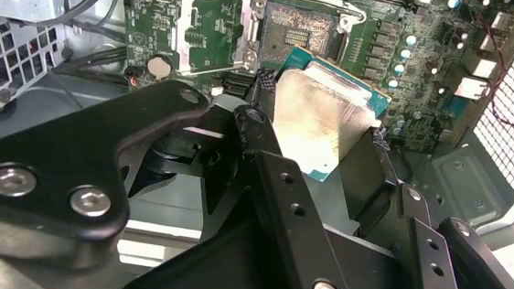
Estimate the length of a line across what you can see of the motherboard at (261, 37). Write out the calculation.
Real size: about 29.7 cm
Opposite edges: (127, 37), (485, 37)
Size in pixels = 485 - 127 = 358 px
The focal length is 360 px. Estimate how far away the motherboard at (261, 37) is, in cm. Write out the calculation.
Distance = focal length * real size / size in pixels = 360 * 29.7 / 358 = 29.9 cm
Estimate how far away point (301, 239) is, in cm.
7.1
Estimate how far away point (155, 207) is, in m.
0.238
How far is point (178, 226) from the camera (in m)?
0.228
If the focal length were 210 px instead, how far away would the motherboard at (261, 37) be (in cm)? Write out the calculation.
Distance = focal length * real size / size in pixels = 210 * 29.7 / 358 = 17.4 cm
